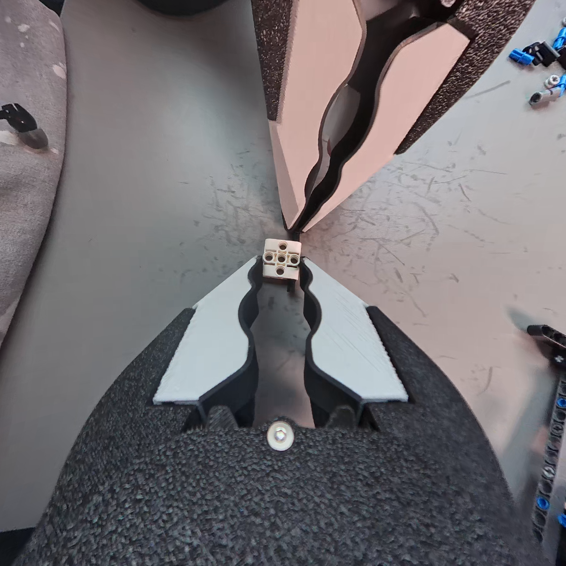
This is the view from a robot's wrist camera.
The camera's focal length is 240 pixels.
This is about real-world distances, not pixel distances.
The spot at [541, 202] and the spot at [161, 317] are 270mm apart.
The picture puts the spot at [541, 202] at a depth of 167mm.
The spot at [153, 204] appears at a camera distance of 158mm.
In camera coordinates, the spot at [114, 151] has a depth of 161mm.
